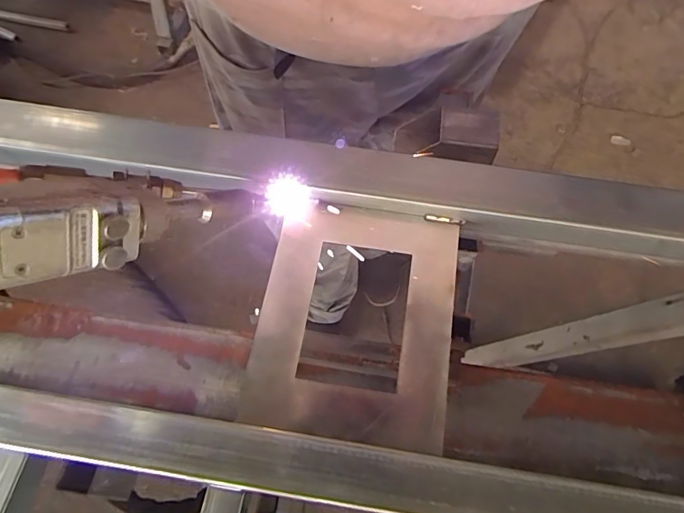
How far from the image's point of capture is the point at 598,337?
66.1 cm

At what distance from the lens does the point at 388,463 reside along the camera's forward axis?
0.763 ft

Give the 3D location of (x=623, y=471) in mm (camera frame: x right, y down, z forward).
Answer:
(190, 145, 290)

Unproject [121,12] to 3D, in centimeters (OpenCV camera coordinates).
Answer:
(-74.7, -83.4, 157.5)

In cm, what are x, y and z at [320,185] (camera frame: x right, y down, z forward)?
(-1.4, -4.9, 30.8)

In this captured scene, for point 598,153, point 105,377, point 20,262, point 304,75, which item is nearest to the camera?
point 20,262

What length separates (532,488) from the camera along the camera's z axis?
22.5cm

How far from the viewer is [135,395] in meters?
0.325

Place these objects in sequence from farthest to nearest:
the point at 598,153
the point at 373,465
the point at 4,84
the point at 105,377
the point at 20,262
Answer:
1. the point at 4,84
2. the point at 598,153
3. the point at 105,377
4. the point at 373,465
5. the point at 20,262

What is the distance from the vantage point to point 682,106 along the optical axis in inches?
52.93

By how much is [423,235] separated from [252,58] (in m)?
0.298

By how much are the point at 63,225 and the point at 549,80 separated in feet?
5.174

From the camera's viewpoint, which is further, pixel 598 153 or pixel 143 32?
pixel 143 32

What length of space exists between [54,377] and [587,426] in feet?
1.246

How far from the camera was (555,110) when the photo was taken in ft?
4.524

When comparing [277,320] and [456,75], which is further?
[456,75]

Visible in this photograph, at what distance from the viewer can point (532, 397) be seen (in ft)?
1.018

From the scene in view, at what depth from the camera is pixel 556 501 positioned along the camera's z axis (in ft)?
0.729

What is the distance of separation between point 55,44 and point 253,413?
1707 mm

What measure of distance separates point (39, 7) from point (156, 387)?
5.924 feet

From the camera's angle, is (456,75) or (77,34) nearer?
(456,75)

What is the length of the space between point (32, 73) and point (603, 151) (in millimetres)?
1772

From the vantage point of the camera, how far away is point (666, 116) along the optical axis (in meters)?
1.349
